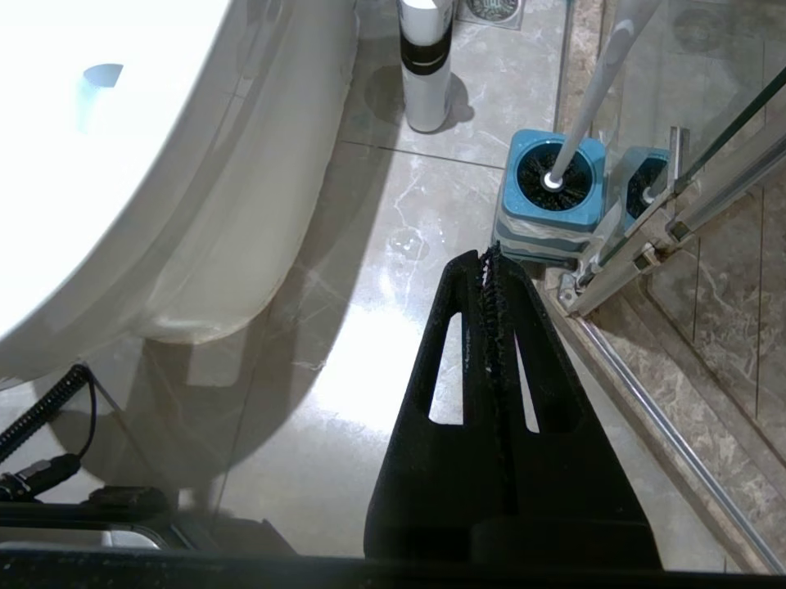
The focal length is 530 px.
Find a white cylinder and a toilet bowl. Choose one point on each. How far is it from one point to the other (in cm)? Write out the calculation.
White cylinder: pixel (422, 60), depth ≈ 58.3 cm
Toilet bowl: pixel (120, 123), depth ≈ 29.6 cm
Gap in the image plane ≈ 23.4 cm
Depth gap = 58.3 - 29.6 = 28.7 cm
Total distance = √(gap in the image plane² + depth gap²) = √(23.4² + 28.7²) = 37.0 cm
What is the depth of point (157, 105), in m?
0.299
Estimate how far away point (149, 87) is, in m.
0.301
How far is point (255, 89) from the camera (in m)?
0.391
